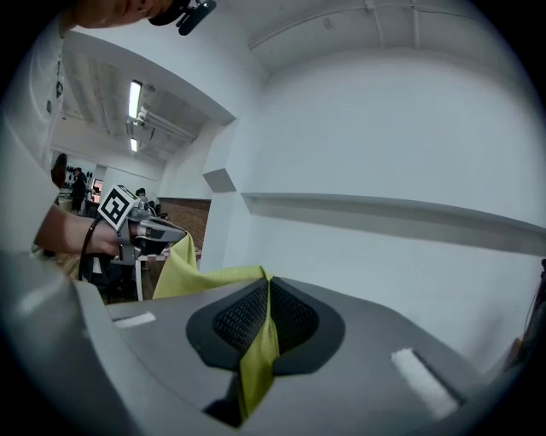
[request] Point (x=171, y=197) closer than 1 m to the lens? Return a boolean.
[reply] False
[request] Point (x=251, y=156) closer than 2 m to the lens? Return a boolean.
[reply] True
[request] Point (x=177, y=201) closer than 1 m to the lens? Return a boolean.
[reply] False
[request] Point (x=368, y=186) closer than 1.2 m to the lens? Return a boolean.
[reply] True
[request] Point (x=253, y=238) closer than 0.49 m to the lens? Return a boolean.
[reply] False
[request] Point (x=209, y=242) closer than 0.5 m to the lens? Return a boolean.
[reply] False
